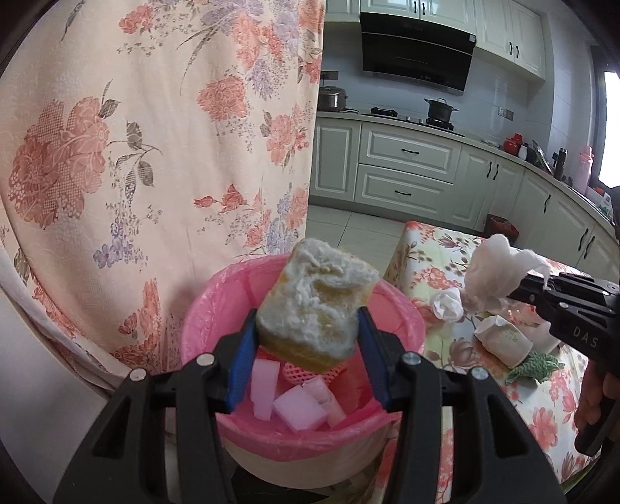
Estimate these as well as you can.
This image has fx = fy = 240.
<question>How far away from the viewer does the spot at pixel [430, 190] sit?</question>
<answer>Its depth is about 157.8 centimeters.</answer>
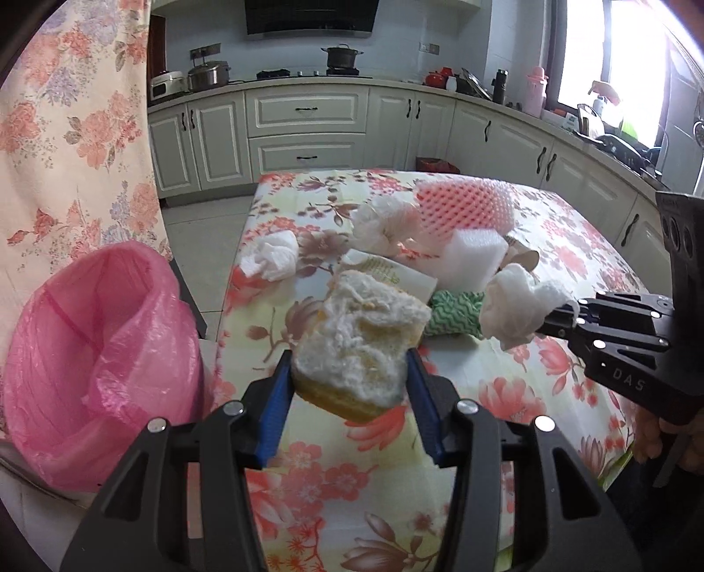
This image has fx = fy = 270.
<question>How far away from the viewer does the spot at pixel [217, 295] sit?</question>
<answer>Its depth is about 107.9 centimeters.</answer>
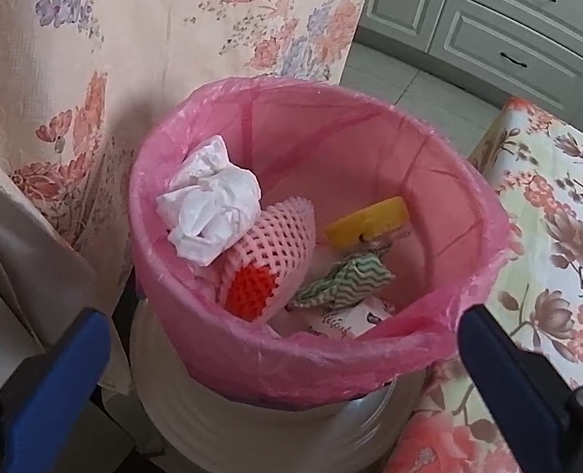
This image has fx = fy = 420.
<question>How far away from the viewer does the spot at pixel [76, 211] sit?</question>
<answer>Its depth is about 25.7 centimeters.</answer>
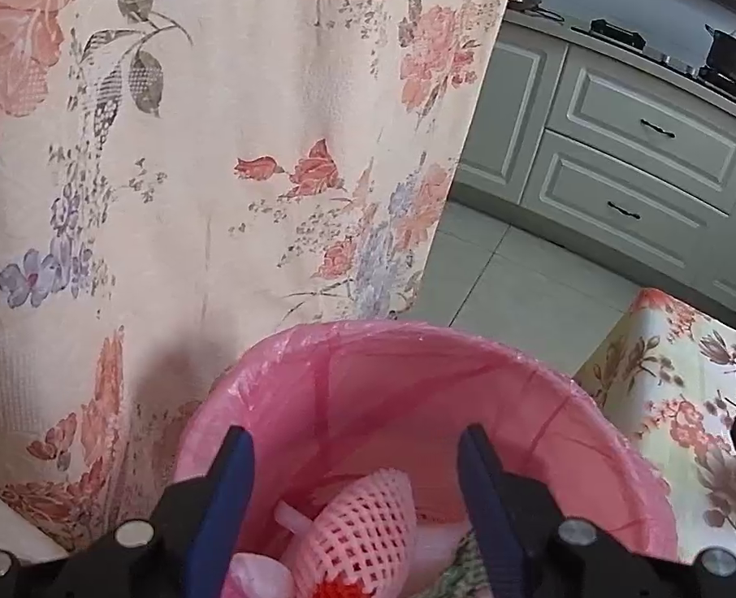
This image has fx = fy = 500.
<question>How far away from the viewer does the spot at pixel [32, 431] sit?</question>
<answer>Its depth is about 15.3 centimeters.</answer>
